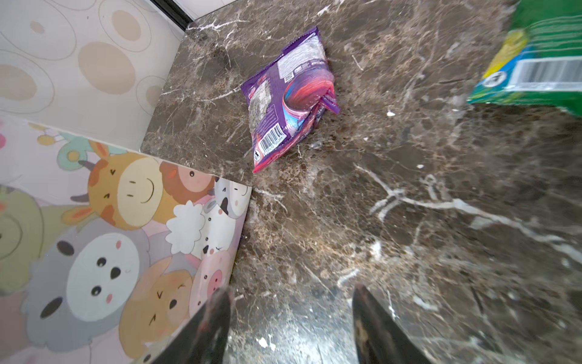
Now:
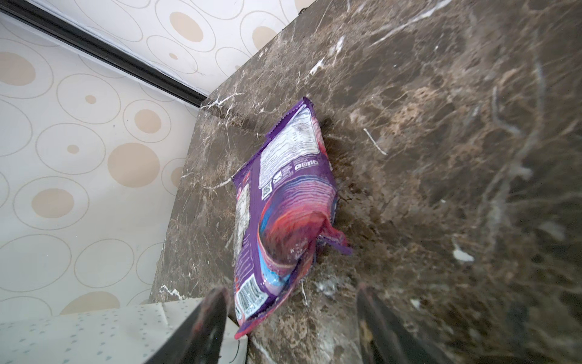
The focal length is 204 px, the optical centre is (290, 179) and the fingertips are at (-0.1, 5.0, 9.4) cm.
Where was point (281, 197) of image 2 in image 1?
[302, 78]
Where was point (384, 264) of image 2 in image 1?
[353, 125]
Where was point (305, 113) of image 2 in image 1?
[314, 39]
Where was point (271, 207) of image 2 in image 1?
[294, 84]
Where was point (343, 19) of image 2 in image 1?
out of view
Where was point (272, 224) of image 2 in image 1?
[296, 91]
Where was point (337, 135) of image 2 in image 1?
[333, 58]
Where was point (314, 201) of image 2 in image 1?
[326, 77]
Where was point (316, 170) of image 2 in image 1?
[325, 66]
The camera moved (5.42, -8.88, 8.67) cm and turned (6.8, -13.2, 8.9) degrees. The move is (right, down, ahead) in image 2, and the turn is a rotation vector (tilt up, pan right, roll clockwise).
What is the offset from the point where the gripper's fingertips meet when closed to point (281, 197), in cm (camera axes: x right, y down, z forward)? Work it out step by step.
Match in image 1: (302, 78)
Lens distortion: small, but non-square pixels can throw off triangulation
Depth by eye ≈ 13.1 cm
Right of the camera = (x - centre x) · depth / focal length = (281 - 290) · 13.1 / 204 = -0.6 cm
Down from the camera = (y - centre y) · depth / focal length = (197 - 179) · 13.1 / 204 = 1.2 cm
Offset = (right, down, depth) - fingertips = (-0.6, 1.2, 13.1) - (-0.1, 5.0, 9.4) = (-0.5, -3.8, 3.7) cm
Between the fingers? no
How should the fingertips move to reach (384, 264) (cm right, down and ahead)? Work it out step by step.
Match in image 1: (353, 125)
Lens distortion: small, but non-square pixels can throw off triangulation
Depth by eye ≈ 11.7 cm
Right of the camera ≈ 5.4 cm
Down from the camera ≈ 4.6 cm
Offset = (right, down, depth) - fingertips = (5.4, 4.6, 11.7) - (-0.1, 5.0, 9.4) = (5.5, -0.4, 2.3) cm
Between the fingers? no
